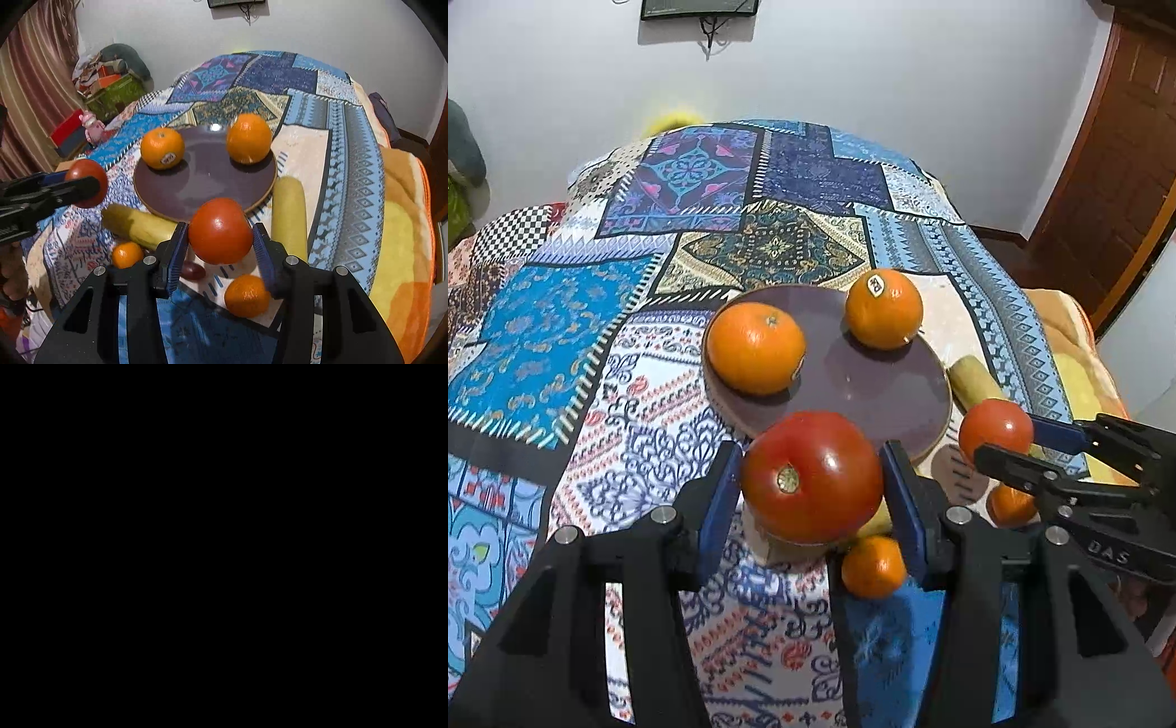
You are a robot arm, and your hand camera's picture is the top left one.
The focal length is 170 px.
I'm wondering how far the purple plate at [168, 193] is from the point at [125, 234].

Approx. 7.6 cm

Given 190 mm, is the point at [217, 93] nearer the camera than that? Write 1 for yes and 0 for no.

0

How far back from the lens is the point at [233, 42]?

Approx. 96.9 cm

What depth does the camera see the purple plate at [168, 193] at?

Approx. 21.2 cm

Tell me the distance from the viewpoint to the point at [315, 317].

Approx. 10.2 cm

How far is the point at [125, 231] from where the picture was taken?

Approx. 15.8 cm

